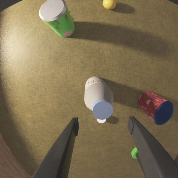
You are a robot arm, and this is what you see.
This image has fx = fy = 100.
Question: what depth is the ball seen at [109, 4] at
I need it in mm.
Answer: ~210mm

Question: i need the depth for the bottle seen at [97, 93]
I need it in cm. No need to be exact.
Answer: ~17cm

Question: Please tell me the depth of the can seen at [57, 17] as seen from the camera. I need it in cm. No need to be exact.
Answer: ~14cm

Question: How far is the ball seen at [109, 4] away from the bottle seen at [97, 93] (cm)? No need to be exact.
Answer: ~25cm

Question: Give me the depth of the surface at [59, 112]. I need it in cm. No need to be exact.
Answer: ~33cm

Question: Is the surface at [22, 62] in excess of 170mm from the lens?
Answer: yes

